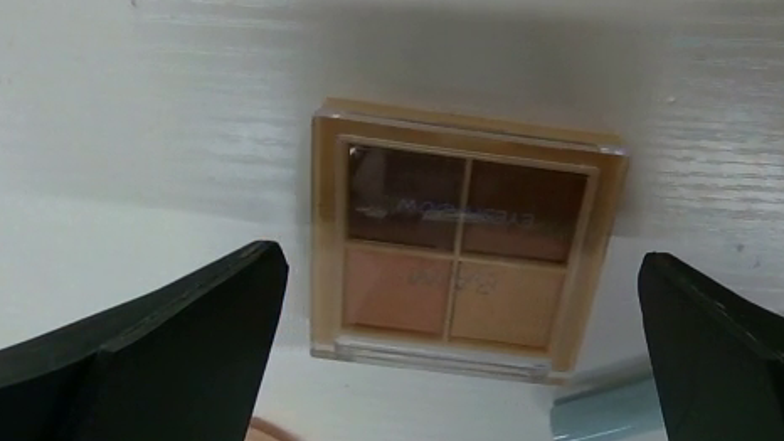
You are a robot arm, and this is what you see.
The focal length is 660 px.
(1) If you walked around to the far side and faced the camera, would the tan four-pan palette @ (461, 239) be on your right or left relative to the pale blue pencil @ (619, 409)?
a. left
b. right
Solution: b. right
(2) For the quickest grab of the pale blue pencil @ (619, 409), should the gripper parked at the left or right edge of the picture be used?
a. left
b. right
Solution: b. right
(3) Scanning this photo from top to bottom, which do you reach first, the pale blue pencil @ (619, 409) or the tan four-pan palette @ (461, 239)?
a. the pale blue pencil
b. the tan four-pan palette
Solution: b. the tan four-pan palette
(4) If the image is read out row by row starting from the top, is the tan four-pan palette @ (461, 239) reached before the pale blue pencil @ (619, 409)?
a. yes
b. no
Solution: a. yes
